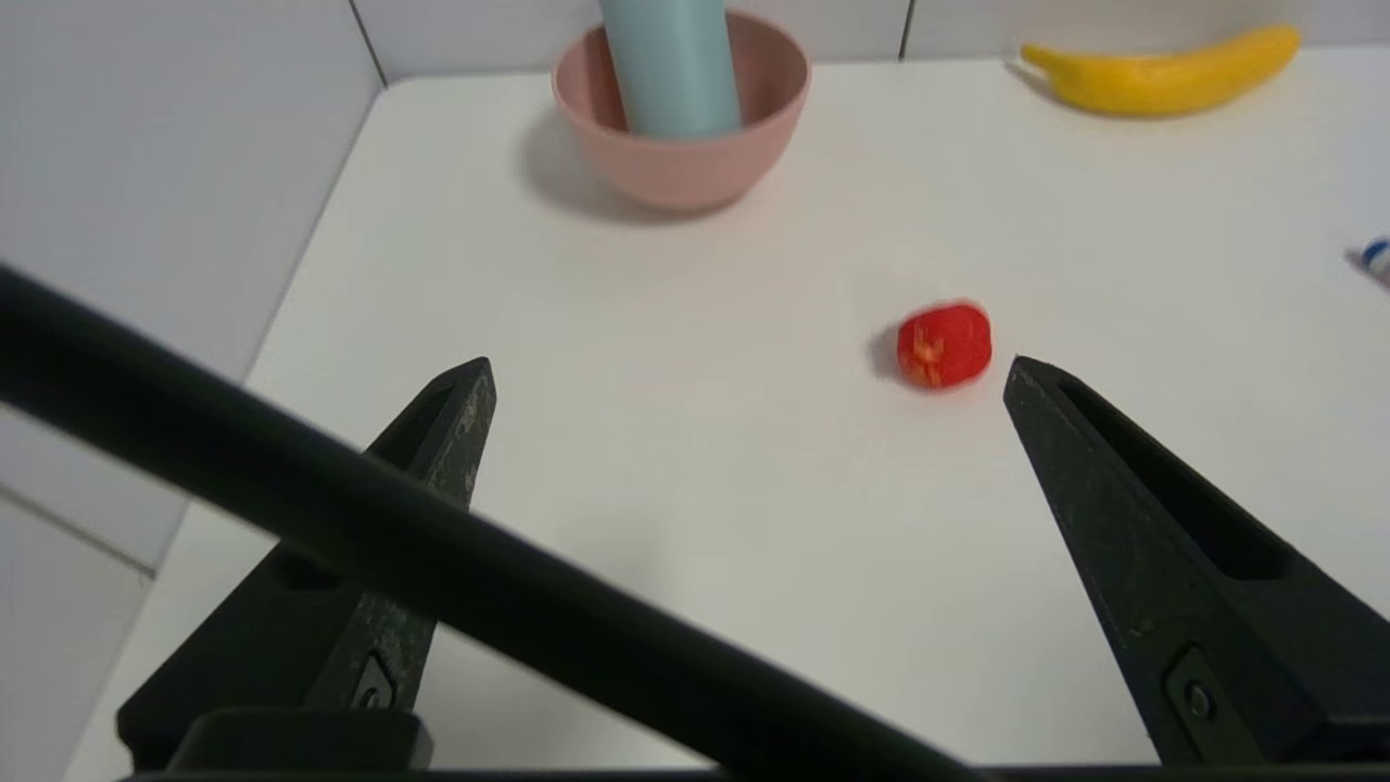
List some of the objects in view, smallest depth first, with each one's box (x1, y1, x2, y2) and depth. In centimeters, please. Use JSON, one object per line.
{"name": "blue and white marker", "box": [1360, 237, 1390, 285], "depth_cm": 38.3}
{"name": "light blue cup", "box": [601, 0, 742, 139], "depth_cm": 40.0}
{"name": "pink bowl", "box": [552, 11, 810, 211], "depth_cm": 44.1}
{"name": "yellow banana", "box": [1021, 26, 1300, 116], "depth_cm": 45.3}

